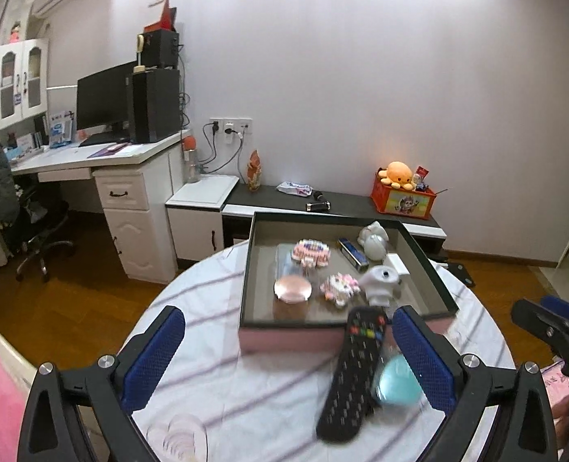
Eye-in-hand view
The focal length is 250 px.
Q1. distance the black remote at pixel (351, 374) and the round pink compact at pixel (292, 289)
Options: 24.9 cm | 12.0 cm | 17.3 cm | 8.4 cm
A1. 12.0 cm

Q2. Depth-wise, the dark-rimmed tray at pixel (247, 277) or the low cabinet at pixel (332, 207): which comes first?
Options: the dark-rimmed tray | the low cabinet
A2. the dark-rimmed tray

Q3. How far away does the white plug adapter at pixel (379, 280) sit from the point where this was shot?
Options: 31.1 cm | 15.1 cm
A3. 31.1 cm

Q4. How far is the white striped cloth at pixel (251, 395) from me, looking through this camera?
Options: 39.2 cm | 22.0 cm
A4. 22.0 cm

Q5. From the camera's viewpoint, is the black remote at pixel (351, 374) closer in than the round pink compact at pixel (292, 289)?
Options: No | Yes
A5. Yes

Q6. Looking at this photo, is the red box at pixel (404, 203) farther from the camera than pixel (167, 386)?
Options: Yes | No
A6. Yes

